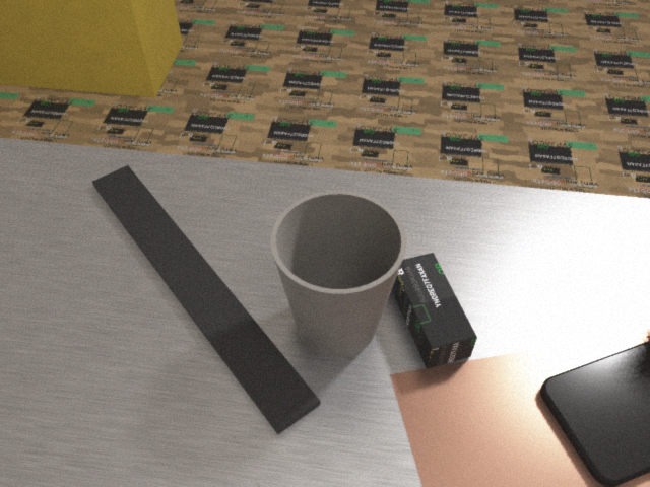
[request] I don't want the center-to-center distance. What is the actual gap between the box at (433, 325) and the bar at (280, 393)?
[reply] Around 7.3 centimetres
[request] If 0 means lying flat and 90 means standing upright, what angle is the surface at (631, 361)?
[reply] Around 0 degrees
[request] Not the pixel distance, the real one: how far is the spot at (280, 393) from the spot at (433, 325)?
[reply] Around 10.5 centimetres
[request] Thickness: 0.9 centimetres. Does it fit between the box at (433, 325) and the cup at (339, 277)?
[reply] Yes
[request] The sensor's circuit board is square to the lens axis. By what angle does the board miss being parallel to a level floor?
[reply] Around 40 degrees
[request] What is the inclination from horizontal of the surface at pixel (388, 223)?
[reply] Around 82 degrees
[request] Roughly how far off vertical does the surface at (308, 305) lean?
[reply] Around 8 degrees
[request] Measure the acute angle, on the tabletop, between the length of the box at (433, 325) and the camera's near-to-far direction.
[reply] Around 16 degrees
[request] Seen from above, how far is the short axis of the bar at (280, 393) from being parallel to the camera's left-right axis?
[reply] Around 37 degrees
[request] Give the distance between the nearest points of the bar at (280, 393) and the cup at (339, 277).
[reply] Around 1.7 centimetres
